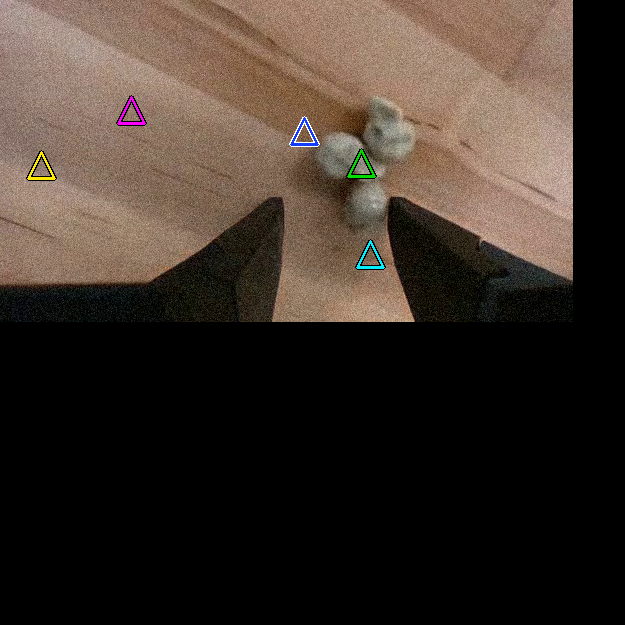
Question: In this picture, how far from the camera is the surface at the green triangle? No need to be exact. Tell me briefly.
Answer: Roughly 10 centimetres.

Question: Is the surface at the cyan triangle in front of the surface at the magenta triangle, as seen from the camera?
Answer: no

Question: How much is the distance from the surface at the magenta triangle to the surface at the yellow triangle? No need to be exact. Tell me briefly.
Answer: approx 3 centimetres

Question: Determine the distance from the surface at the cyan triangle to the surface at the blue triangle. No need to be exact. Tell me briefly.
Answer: About 5 centimetres.

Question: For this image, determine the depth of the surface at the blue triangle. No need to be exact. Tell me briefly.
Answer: Somewhere near 10 centimetres.

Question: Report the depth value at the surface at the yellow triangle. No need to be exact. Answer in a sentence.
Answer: I'd say 10 centimetres.

